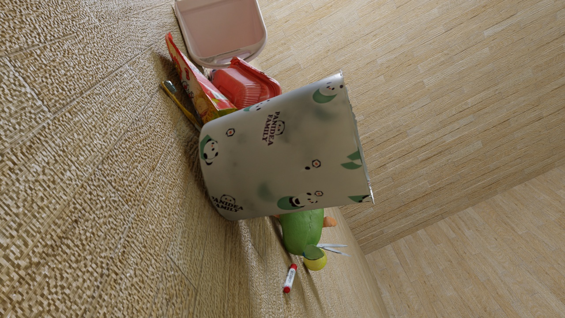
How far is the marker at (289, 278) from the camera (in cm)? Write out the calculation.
Edges: (294, 263), (285, 293)
Actual size across the view ≈ 6.7 cm
Size in the image = √((294 - 285)² + (293 - 263)²) = 31 px
Focal length ≈ 410 px
Distance from the camera = focal length × actual size / size in the image = 410 × 6.7 / 31 = 88.6 cm
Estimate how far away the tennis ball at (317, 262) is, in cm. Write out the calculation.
Edges: (305, 266), (326, 256)
Actual size across the view ≈ 6.5 cm
Size in the image = √((326 - 305)² + (266 - 256)²) = 23 px
Distance from the camera = focal length × actual size / size in the image = 410 × 6.5 / 23 = 115.9 cm
